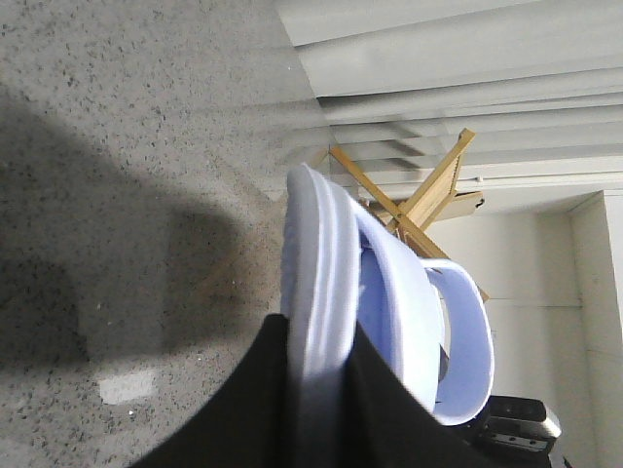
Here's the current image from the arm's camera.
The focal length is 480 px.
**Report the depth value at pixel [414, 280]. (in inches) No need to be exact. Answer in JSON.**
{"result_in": 6}

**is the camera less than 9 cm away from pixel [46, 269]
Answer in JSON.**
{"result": false}

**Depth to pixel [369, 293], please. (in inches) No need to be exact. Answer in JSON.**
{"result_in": 6}

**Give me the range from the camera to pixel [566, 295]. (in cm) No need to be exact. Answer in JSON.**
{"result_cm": 187}

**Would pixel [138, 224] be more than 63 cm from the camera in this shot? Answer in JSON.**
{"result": false}

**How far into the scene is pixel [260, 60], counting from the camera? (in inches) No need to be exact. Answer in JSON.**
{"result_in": 21}

